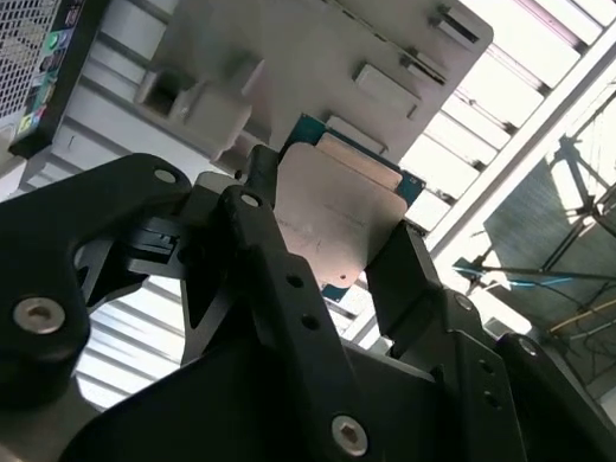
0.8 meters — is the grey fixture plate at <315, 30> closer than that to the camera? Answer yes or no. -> yes
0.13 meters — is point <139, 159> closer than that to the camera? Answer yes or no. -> yes
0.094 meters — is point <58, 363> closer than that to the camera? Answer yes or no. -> yes
